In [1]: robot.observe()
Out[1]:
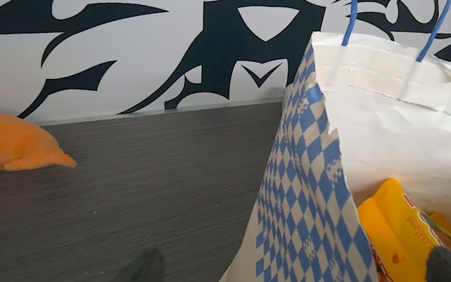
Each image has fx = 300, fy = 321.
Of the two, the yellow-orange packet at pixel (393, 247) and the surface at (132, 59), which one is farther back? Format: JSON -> {"estimate": "surface at (132, 59)"}
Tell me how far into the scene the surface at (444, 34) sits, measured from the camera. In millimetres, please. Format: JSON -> {"estimate_mm": 625}
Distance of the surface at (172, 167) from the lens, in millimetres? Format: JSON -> {"estimate_mm": 468}
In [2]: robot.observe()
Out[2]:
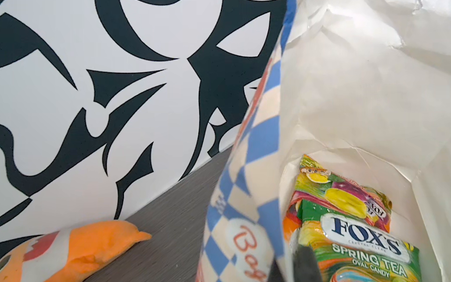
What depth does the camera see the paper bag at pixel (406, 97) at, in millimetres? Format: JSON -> {"estimate_mm": 221}
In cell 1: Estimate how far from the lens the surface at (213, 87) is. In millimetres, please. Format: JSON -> {"estimate_mm": 574}
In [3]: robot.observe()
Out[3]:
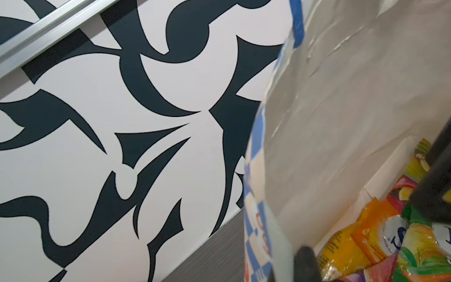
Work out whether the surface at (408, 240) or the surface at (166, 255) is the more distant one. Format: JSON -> {"estimate": "surface at (166, 255)"}
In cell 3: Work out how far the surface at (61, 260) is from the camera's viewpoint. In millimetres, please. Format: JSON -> {"estimate_mm": 583}
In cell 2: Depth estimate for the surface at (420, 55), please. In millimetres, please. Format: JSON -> {"estimate_mm": 198}
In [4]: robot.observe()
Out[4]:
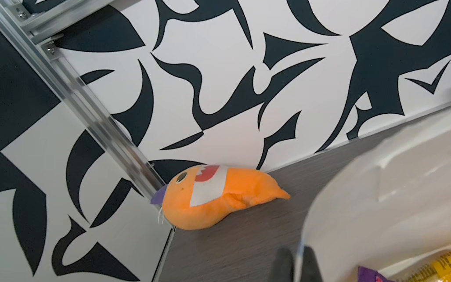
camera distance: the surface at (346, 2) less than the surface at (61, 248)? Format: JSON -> {"estimate": true}
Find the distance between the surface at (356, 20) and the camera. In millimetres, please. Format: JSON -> {"estimate_mm": 448}
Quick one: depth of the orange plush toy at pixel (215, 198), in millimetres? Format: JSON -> {"estimate_mm": 528}
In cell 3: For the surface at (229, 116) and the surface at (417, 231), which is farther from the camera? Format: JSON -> {"estimate": "surface at (229, 116)"}
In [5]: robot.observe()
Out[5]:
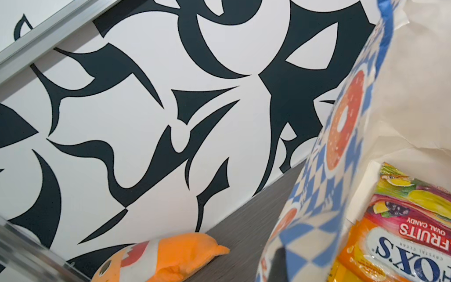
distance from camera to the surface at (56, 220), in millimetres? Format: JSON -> {"estimate_mm": 611}
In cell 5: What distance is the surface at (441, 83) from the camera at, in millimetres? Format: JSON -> {"estimate_mm": 228}
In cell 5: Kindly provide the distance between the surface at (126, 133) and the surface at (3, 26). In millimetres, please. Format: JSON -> {"estimate_mm": 213}
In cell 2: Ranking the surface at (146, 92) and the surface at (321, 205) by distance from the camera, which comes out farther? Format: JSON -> {"estimate": "surface at (146, 92)"}
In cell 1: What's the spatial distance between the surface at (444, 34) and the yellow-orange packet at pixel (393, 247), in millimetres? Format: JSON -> {"estimate_mm": 630}
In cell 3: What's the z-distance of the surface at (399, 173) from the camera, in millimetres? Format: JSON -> {"estimate_mm": 302}
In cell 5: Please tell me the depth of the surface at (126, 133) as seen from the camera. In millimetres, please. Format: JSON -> {"estimate_mm": 556}
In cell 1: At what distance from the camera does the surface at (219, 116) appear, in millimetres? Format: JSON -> {"estimate_mm": 545}
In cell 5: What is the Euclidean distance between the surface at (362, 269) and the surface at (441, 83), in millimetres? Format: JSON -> {"estimate_mm": 176}
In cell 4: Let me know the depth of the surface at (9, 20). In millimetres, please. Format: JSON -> {"estimate_mm": 523}
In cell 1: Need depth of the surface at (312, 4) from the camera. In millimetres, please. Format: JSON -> {"estimate_mm": 502}
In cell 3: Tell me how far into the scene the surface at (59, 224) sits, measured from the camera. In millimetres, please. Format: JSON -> {"estimate_mm": 563}
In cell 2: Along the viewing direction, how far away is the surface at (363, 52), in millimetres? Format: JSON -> {"estimate_mm": 206}
